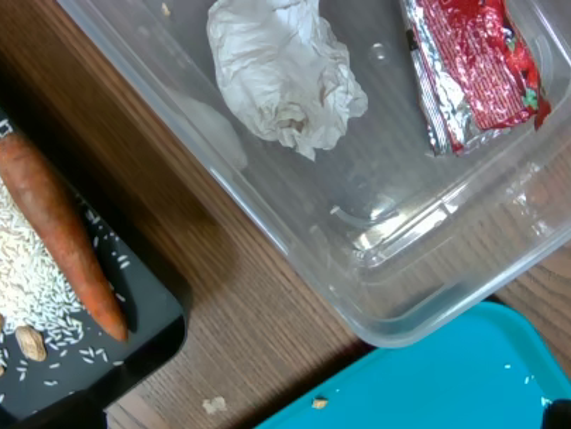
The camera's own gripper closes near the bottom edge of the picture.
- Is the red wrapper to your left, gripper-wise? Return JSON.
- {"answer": false}
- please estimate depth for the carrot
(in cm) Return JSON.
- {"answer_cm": 25}
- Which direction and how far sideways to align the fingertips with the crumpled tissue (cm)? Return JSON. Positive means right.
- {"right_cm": -2}
